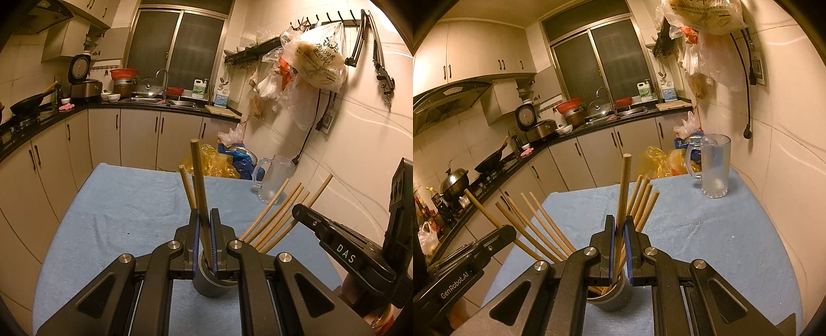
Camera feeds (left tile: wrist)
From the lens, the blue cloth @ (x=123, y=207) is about 0.34 metres away.
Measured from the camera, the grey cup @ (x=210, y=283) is 0.18 metres away.
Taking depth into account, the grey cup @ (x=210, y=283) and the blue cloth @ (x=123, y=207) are 0.27 metres apart.
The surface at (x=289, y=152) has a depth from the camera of 0.73 metres.
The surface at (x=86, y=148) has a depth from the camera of 1.20 metres.
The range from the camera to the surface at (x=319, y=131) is 0.53 metres.
